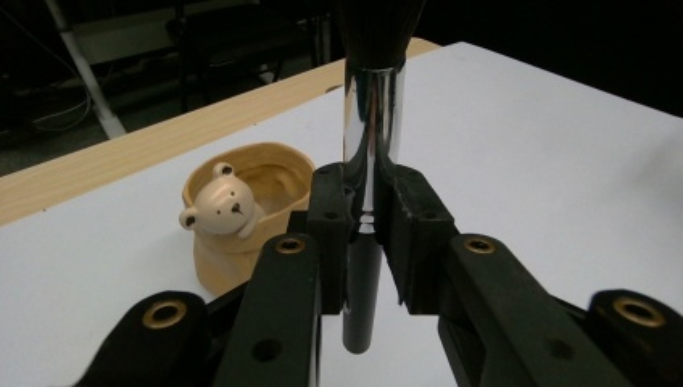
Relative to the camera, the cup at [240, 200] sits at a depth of 0.162 meters.
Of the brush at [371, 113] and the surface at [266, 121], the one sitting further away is the surface at [266, 121].
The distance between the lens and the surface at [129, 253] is 0.254 meters.
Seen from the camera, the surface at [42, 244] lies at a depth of 0.257 meters.
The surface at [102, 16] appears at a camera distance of 1.292 meters.
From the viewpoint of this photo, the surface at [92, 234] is 0.265 meters away.
